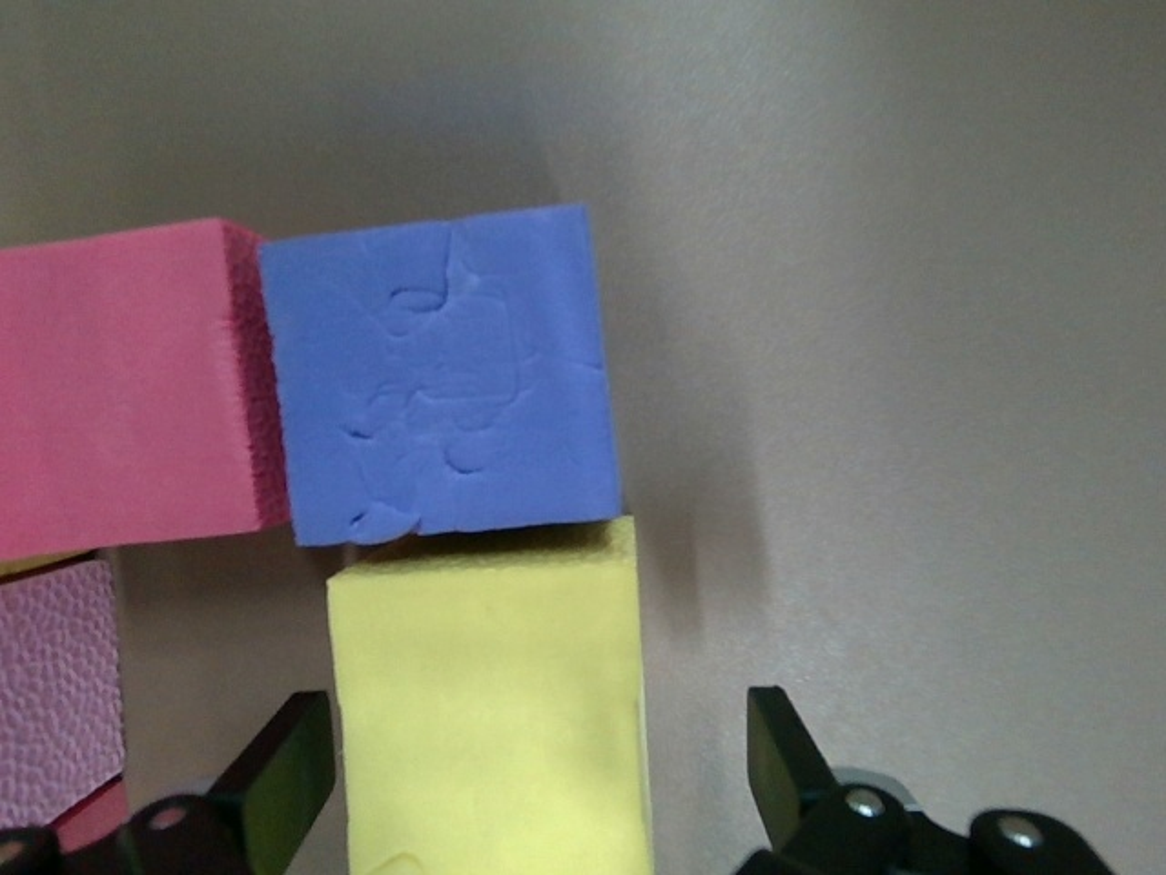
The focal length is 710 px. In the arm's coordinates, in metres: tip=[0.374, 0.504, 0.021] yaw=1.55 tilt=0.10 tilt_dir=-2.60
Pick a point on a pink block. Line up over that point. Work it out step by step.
Pink block: pixel (55, 693)
Spot straight below the gripper: (540, 697)
Error right in the image ≈ -0.124 m
Error up in the image ≈ -0.003 m
Image right, in the arm's axes = (cos(yaw), sin(yaw)) = (cos(1.55), sin(1.55)) = (0.021, 1.000)
Image up, in the arm's axes = (-sin(yaw), cos(yaw)) = (-1.000, 0.021)
Move = error right × image right + error up × image up = -0.124 × (0.021, 1.000) + (-0.003) × (-1.000, 0.021) = (0.000, -0.124) m
New position = tip + move = (0.374, 0.504) + (0.000, -0.124) = (0.374, 0.380) m
Distance to move = √(0.000² + (-0.124)²) = 0.124 m
Already lined up (within 0.02 m)? 0.124 ≥ 0.02, so no
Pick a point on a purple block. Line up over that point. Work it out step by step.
Purple block: pixel (439, 374)
Spot straight below the gripper: (540, 697)
Error right in the image ≈ -0.015 m
Error up in the image ≈ 0.074 m
Image right, in the arm's axes = (cos(yaw), sin(yaw)) = (cos(1.55), sin(1.55)) = (0.021, 1.000)
Image up, in the arm's axes = (-sin(yaw), cos(yaw)) = (-1.000, 0.021)
Move = error right × image right + error up × image up = -0.015 × (0.021, 1.000) + 0.074 × (-1.000, 0.021) = (-0.074, -0.013) m
New position = tip + move = (0.374, 0.504) + (-0.074, -0.013) = (0.300, 0.491) m
Distance to move = √((-0.074)² + (-0.013)²) = 0.075 m
Already lined up (within 0.02 m)? 0.075 ≥ 0.02, so no
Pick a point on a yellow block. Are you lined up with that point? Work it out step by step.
Yellow block: pixel (492, 704)
Spot straight below the gripper: (540, 697)
Error right in the image ≈ -0.005 m
Error up in the image ≈ 0.011 m
Image right, in the arm's axes = (cos(yaw), sin(yaw)) = (cos(1.55), sin(1.55)) = (0.021, 1.000)
Image up, in the arm's axes = (-sin(yaw), cos(yaw)) = (-1.000, 0.021)
Move = error right × image right + error up × image up = -0.005 × (0.021, 1.000) + 0.011 × (-1.000, 0.021) = (-0.011, -0.005) m
New position = tip + move = (0.374, 0.504) + (-0.011, -0.005) = (0.363, 0.499) m
Distance to move = √((-0.011)² + (-0.005)²) = 0.012 m
Lined up (within 0.02 m)? 0.012 < 0.02, so yes
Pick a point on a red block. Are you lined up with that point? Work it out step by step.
Red block: pixel (121, 412)
Spot straight below the gripper: (540, 697)
Error right in the image ≈ -0.077 m
Error up in the image ≈ 0.067 m
Image right, in the arm's axes = (cos(yaw), sin(yaw)) = (cos(1.55), sin(1.55)) = (0.021, 1.000)
Image up, in the arm's axes = (-sin(yaw), cos(yaw)) = (-1.000, 0.021)
Move = error right × image right + error up × image up = -0.077 × (0.021, 1.000) + 0.067 × (-1.000, 0.021) = (-0.069, -0.076) m
New position = tip + move = (0.374, 0.504) + (-0.069, -0.076) = (0.305, 0.428) m
Distance to move = √((-0.069)² + (-0.076)²) = 0.103 m
Lined up (within 0.02 m)? 0.103 ≥ 0.02, so no
